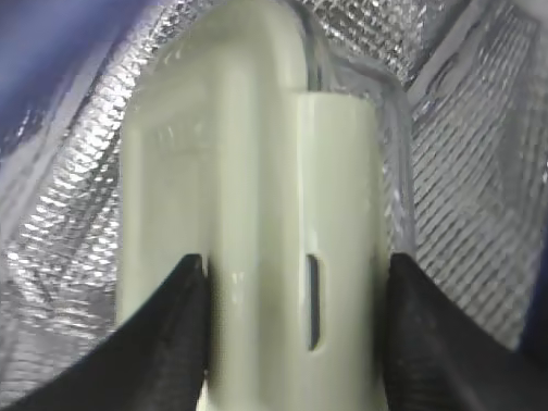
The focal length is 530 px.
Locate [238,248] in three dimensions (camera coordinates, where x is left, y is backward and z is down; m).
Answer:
(0.007, -0.100, 0.008)

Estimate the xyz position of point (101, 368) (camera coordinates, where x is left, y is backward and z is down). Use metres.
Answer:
(0.024, -0.077, 0.022)

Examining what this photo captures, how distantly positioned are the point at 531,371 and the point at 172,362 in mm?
52

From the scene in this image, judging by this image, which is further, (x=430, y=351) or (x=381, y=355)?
(x=381, y=355)

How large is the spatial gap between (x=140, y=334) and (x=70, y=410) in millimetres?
20

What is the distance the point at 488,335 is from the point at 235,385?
45 mm

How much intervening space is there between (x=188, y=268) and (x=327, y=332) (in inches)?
1.24

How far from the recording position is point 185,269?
4.23 inches

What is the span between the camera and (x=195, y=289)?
100 millimetres

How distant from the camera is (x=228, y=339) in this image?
10.0 centimetres

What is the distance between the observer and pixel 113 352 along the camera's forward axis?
0.081 meters

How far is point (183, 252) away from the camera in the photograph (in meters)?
0.127

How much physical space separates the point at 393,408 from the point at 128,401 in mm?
57

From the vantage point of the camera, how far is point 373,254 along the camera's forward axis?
10.2cm

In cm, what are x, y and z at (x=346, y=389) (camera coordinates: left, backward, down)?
(-1.3, -9.6, 3.2)

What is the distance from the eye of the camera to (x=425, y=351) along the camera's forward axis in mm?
83

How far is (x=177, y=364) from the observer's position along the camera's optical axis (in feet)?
0.284

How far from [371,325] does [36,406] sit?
0.057 meters

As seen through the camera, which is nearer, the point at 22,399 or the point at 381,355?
the point at 22,399

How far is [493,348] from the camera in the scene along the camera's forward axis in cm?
8.0

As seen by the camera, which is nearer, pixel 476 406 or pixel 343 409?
pixel 476 406
